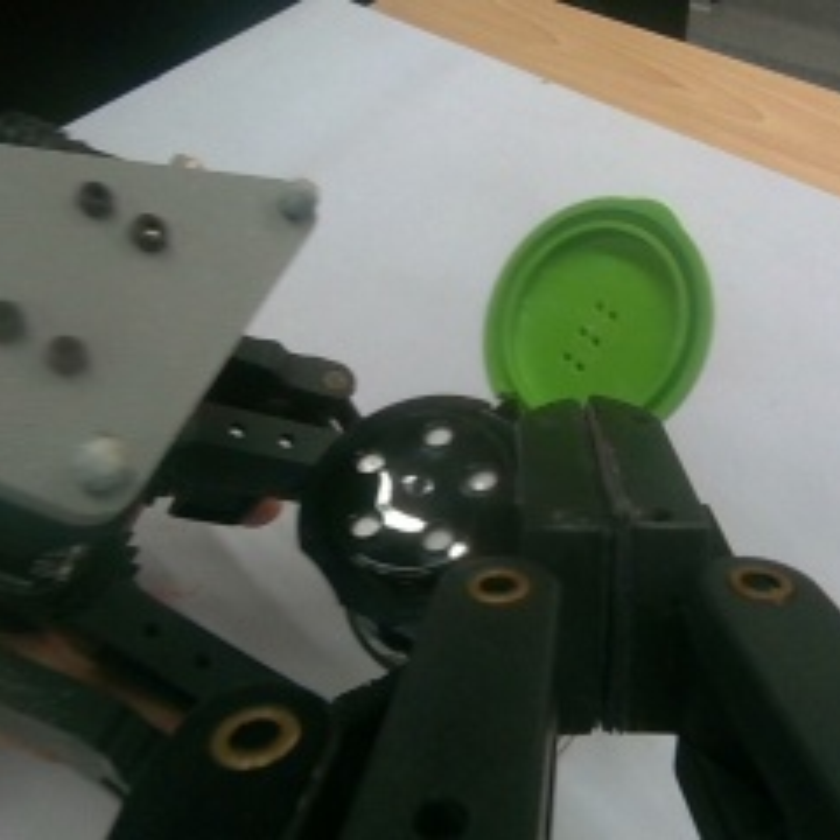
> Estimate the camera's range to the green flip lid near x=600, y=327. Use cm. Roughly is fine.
around 12 cm
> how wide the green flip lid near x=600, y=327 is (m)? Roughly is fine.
around 0.04 m
